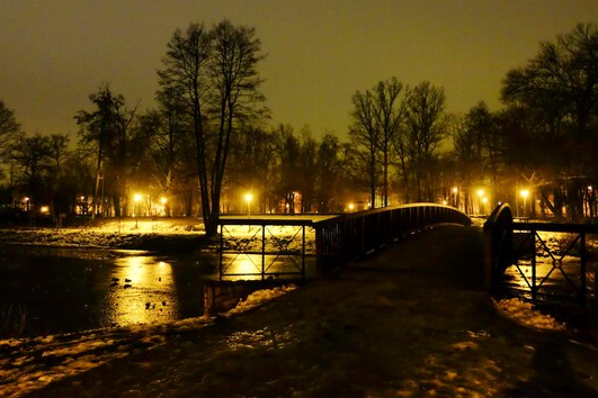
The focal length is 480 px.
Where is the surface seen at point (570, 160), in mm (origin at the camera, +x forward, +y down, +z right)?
(33374, -2771, 19333)

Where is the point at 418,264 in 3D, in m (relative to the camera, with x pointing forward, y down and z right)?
(13.20, 1.83, 3.32)

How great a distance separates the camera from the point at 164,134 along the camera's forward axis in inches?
1773

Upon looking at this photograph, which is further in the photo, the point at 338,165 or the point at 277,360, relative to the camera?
the point at 338,165

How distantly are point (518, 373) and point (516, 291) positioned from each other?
20.1 feet

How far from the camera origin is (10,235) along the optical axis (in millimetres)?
40389

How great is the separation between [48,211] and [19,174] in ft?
20.7

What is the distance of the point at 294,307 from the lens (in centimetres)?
850

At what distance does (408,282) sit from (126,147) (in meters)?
41.5

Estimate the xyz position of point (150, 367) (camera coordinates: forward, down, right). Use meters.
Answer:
(5.45, 1.89, -1.67)

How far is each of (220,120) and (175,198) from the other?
75.2ft

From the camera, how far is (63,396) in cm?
463

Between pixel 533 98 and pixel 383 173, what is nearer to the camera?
pixel 533 98

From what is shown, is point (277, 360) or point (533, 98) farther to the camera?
point (533, 98)

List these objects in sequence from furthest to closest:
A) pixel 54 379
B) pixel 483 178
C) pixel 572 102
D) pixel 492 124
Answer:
pixel 483 178 → pixel 492 124 → pixel 572 102 → pixel 54 379

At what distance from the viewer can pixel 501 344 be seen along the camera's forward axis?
629 cm

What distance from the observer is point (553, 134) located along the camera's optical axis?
35.0m

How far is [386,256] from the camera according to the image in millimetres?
14408

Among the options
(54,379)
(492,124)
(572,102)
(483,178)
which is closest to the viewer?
(54,379)

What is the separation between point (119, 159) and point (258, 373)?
4476cm

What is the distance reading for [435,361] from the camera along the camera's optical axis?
18.3 feet

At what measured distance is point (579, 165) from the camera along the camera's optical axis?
109 feet

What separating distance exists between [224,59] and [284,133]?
88.6 ft
